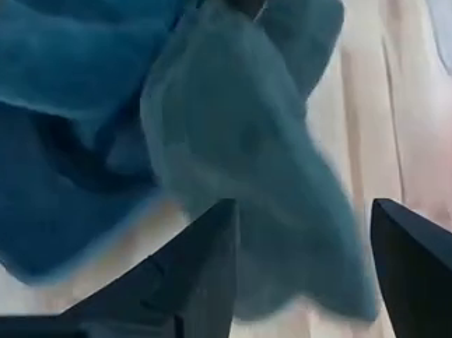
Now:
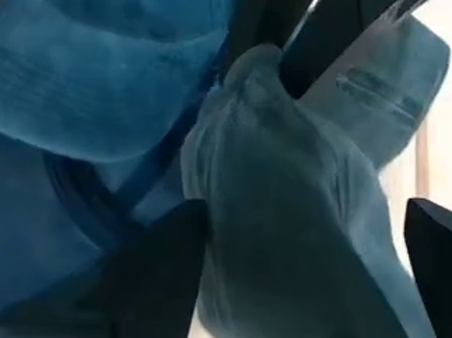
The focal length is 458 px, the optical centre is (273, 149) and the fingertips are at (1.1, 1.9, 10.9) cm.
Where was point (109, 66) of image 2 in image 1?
[76, 45]
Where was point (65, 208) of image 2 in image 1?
[52, 165]
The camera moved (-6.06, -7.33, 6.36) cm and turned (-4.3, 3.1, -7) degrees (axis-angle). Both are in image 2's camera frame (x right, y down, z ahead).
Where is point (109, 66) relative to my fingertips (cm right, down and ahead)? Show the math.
In image 1: (76, 45)
Lens distortion: small
Without the rotation = (76, 45) rotated by (4.3, -3.1, 7) degrees = (58, -21)
Disparity in y = -21 - 66 = -87 px
Pixels from centre = -21 - 149 = -170 px
Depth = (focal length · move down - pixels from centre · move ahead) / disparity = (458 · (-7.33) - (-170) · 6.36) / (-87) = (-3357.14 - (-1081.2)) / (-87) = -2275.94 / (-87) = 26.2 cm
Right of the camera = (x - centre x) · depth / focal length = (109 - 273) · 26.2 / 458 = -9.4 cm
Down from the camera = (y - centre y) · depth / focal length = (66 - 149) · 26.2 / 458 = -4.7 cm
From the fingertips = (right, down, depth) - fingertips = (-9.4, -4.7, 26.2) - (1.1, 1.9, 10.9) = (-10.5, -6.6, 15.3) cm
Between the fingers? no
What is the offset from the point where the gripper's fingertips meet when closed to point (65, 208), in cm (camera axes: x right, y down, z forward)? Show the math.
In image 1: (52, 165)
Lens distortion: small
Without the rotation = (52, 165) rotated by (4.3, -3.1, 7) degrees = (22, 101)
Disparity in y = 101 - 208 = -107 px
Pixels from centre = 101 - 149 = -48 px
Depth = (focal length · move down - pixels from centre · move ahead) / disparity = (458 · (-7.33) - (-48) · 6.36) / (-107) = (-3357.14 - (-305.28)) / (-107) = -3051.86 / (-107) = 28.5 cm
Right of the camera ≈ -13.1 cm
Down from the camera ≈ 3.8 cm
From the fingertips = (right, down, depth) - fingertips = (-13.1, 3.8, 28.5) - (1.1, 1.9, 10.9) = (-14.2, 1.9, 17.6) cm
Between the fingers? no
